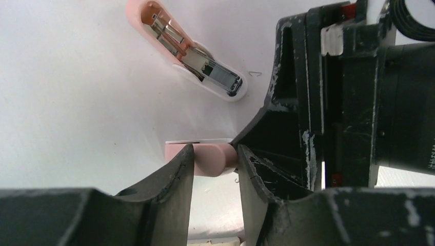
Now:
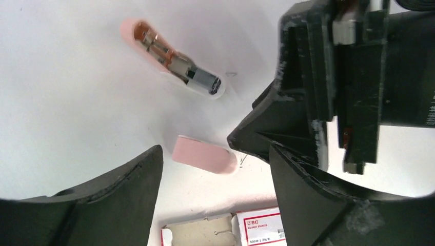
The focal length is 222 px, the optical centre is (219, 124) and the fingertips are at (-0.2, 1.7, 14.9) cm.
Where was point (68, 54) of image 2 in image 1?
[70, 36]
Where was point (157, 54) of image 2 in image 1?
[169, 42]
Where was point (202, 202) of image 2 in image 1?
[207, 221]
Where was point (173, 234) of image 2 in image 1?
out of view
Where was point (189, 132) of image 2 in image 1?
[200, 136]
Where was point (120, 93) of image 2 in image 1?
[125, 86]
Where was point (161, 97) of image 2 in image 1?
[171, 94]
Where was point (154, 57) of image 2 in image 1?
[166, 46]
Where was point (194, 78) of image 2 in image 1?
[211, 75]
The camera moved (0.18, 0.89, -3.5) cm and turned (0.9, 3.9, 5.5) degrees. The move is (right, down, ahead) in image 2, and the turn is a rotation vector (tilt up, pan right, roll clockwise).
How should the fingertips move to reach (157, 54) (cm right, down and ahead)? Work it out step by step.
In image 1: (169, 42)
Lens distortion: small
With the camera's turn undone = (169, 42) rotated by (-0.9, -3.9, -5.5) degrees = (146, 50)
Parallax in x = 146 - 157 = -11 px
Pixels from centre = 146 - 219 = -73 px
Depth = (focal length * move right - pixels from centre * move ahead) / parallax = (222 * 0.18 - (-73) * (-3.5)) / (-11) = (39.96 - 255.5) / (-11) = -215.54 / (-11) = 19.6 cm
Right of the camera = (x - centre x) * depth / focal length = (157 - 219) * 19.6 / 222 = -5.5 cm
Down from the camera = (y - centre y) * depth / focal length = (54 - 124) * 19.6 / 222 = -6.2 cm
From the fingertips = (right, down, depth) - fingertips = (-5.5, -6.2, 19.6) - (-0.2, 1.7, 14.9) = (-5.3, -7.9, 4.7) cm
Between the fingers? no
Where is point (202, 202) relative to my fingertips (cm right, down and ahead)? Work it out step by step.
In image 1: (207, 221)
Lens distortion: small
With the camera's turn undone = (207, 221) rotated by (-0.9, -3.9, -5.5) degrees = (201, 227)
Parallax in y = 227 - 202 = 25 px
Pixels from centre = 227 - 124 = 103 px
Depth = (focal length * move down - pixels from centre * move ahead) / parallax = (222 * 0.89 - 103 * (-3.5)) / 25 = (197.58 - (-360.5)) / 25 = 558.08 / 25 = 22.3 cm
Right of the camera = (x - centre x) * depth / focal length = (202 - 219) * 22.3 / 222 = -1.7 cm
Down from the camera = (y - centre y) * depth / focal length = (202 - 124) * 22.3 / 222 = 7.8 cm
From the fingertips = (right, down, depth) - fingertips = (-1.7, 7.8, 22.3) - (-0.2, 1.7, 14.9) = (-1.5, 6.1, 7.4) cm
Between the fingers? no
